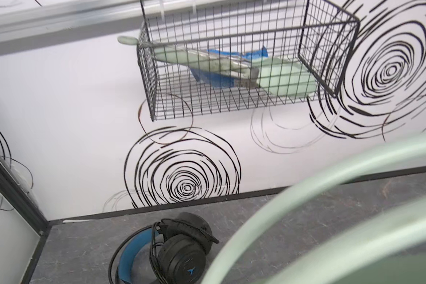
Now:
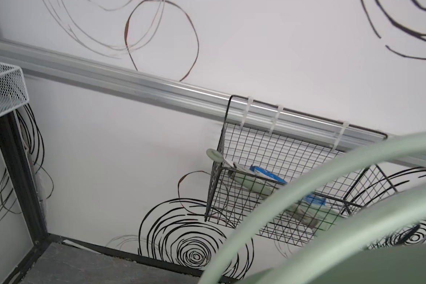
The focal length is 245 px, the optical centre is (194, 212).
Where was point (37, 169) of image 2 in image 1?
[9, 163]
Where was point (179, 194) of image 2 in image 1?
[144, 128]
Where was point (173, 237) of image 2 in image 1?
[158, 176]
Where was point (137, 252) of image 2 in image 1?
[132, 206]
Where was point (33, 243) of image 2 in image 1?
[38, 234]
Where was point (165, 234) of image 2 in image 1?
[150, 177]
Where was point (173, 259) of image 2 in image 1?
[168, 199]
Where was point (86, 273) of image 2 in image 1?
[91, 239]
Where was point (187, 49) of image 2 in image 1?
out of view
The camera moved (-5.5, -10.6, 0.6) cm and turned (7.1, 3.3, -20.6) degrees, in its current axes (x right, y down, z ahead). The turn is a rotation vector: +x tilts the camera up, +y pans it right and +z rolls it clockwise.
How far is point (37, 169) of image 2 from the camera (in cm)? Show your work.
Match in image 1: (9, 163)
Lens distortion: small
Without the rotation = (9, 163) rotated by (-7.1, -3.3, 20.6) degrees = (17, 127)
Parallax in y = 127 − 169 = -42 px
Pixels from centre = 127 − 212 = -85 px
Depth = (focal length × move down − pixels from centre × move ahead) / parallax = (245 × (-10.6) − (-85) × 0.6) / (-42) = (-2597 − (-51)) / (-42) = -2546 / (-42) = 60.6 cm
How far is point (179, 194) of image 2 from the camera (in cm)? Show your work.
Match in image 1: (144, 128)
Lens distortion: small, but non-square pixels can throw off triangulation
Estimated depth ≈ 57.8 cm
